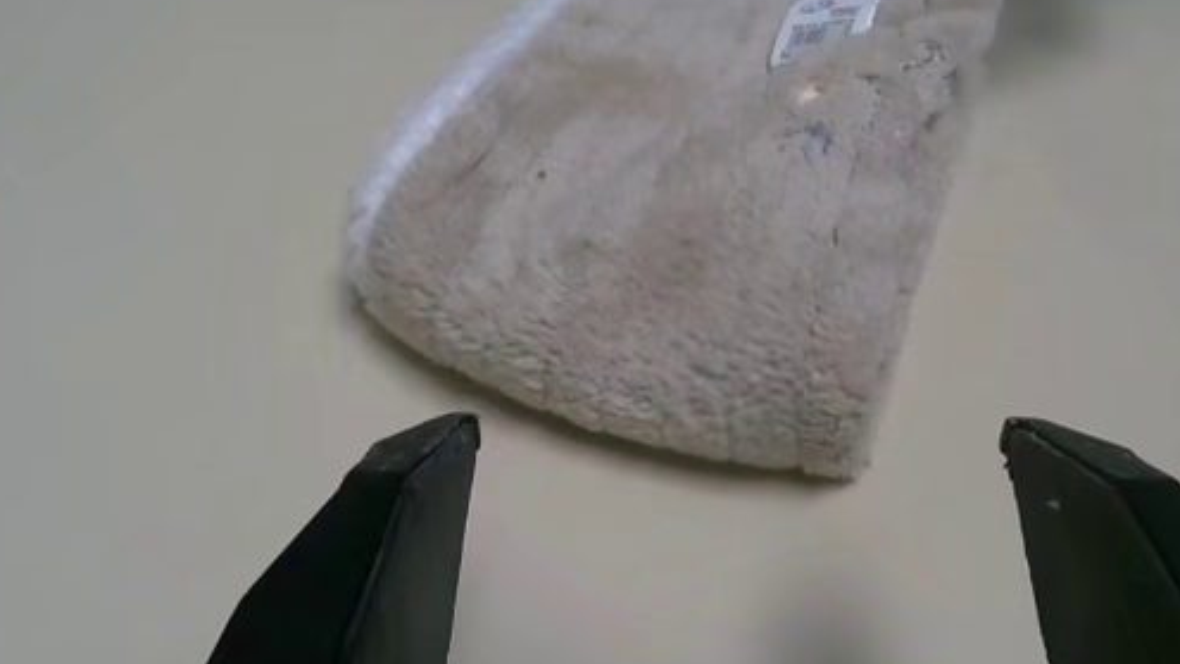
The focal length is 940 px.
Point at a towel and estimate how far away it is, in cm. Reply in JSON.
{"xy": [686, 282], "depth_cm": 19.3}
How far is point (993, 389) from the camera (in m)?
0.222
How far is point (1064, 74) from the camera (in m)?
0.312
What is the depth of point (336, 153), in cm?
26.7
